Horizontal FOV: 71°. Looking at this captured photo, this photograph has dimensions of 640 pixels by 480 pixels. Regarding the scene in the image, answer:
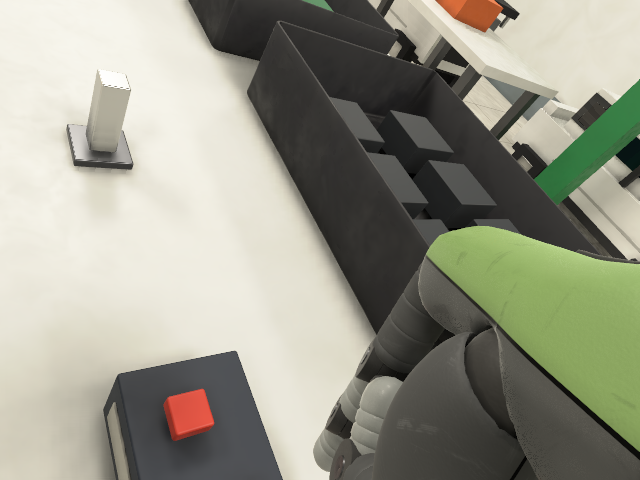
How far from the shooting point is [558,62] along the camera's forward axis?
15.906ft

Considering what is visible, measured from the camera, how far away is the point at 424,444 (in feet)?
0.278

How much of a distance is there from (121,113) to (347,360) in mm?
353

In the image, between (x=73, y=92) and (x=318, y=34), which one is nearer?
(x=73, y=92)

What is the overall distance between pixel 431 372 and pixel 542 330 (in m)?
0.025

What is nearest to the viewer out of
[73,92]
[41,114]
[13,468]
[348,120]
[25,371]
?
[13,468]

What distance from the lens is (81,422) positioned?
329 millimetres

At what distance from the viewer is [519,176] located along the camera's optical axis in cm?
77.3

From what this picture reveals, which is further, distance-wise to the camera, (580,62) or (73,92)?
(580,62)

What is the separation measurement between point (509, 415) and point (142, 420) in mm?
276

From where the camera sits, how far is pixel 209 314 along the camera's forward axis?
1.444ft

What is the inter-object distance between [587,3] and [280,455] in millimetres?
5677

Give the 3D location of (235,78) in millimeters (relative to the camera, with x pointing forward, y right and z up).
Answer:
(769, -144, 275)

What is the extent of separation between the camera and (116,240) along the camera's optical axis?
0.445 metres

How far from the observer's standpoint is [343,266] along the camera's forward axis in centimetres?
56.7

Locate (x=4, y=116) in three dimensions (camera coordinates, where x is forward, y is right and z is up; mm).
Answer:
(479, -335, 131)

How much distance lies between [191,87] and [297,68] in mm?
173

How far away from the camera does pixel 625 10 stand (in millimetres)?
4349

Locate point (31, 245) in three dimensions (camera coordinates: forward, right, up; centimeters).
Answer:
(39.9, -25.5, -0.5)

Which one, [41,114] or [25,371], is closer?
[25,371]

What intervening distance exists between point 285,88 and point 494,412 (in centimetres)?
63.4

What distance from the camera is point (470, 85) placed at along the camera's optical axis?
7.283 ft

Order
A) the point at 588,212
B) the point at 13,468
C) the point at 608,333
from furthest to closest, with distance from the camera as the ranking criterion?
the point at 588,212 > the point at 13,468 > the point at 608,333
